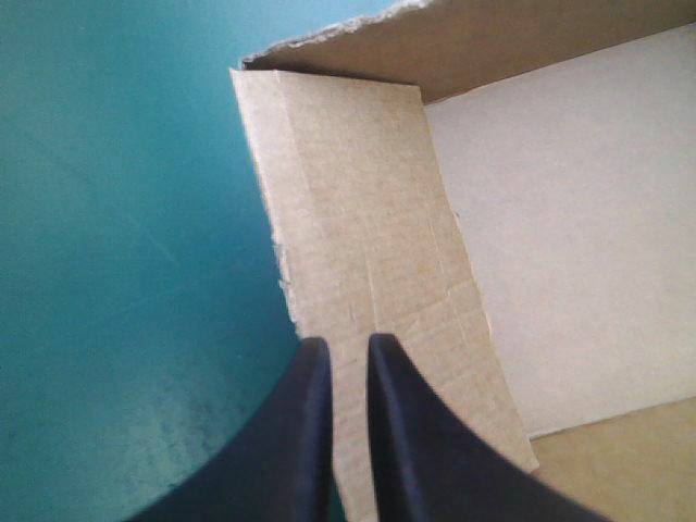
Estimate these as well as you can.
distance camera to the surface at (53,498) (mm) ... 298
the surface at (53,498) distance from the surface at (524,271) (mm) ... 283
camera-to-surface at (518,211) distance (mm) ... 284
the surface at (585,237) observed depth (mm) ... 281
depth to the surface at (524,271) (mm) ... 282
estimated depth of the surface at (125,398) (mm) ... 298
